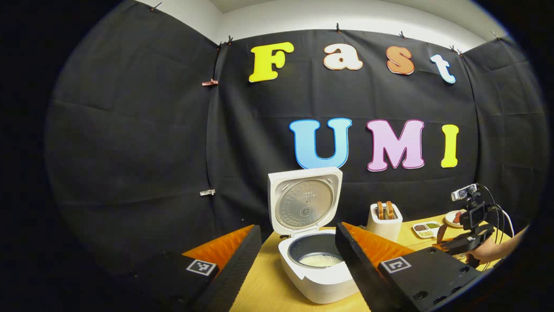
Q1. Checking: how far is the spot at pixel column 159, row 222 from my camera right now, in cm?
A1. Close to 60.1 cm.

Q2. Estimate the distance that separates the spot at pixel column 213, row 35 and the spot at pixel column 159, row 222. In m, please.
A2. They're about 1.549 m apart.

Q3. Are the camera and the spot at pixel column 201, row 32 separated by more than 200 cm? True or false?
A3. false

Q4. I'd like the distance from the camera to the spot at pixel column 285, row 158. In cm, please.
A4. It's roughly 92.6 cm from the lens.

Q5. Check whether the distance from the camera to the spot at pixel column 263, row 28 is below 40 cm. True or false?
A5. false

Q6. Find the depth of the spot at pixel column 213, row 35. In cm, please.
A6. I'd say 101.5 cm.

